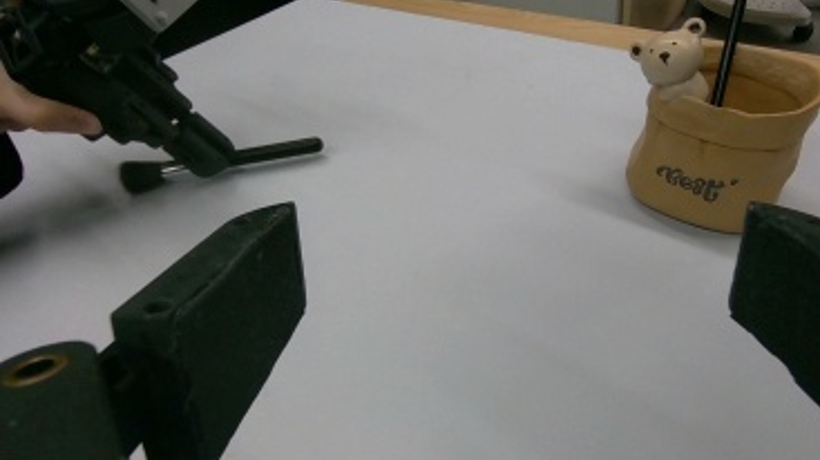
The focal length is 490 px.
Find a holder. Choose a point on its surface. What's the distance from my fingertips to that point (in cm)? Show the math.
Where the fingertips would meet: pixel (511, 220), depth ≈ 11.2 cm
Holder: pixel (720, 135), depth ≈ 22.4 cm
Forward = object depth − fingertip depth = 22.4 − 11.2 = 11.2 cm
Right of the fingertips ≈ 10.6 cm
Down from the fingertips ≈ -3.3 cm
Total distance = √(forward² + right² + down²) = √(11.2² + 10.6² + (-3.3)²) = 15.8 cm
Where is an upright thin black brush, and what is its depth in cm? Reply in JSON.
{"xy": [733, 14], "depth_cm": 25.5}
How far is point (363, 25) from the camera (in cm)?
56.2
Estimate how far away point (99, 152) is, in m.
0.409
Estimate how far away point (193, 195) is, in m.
0.347
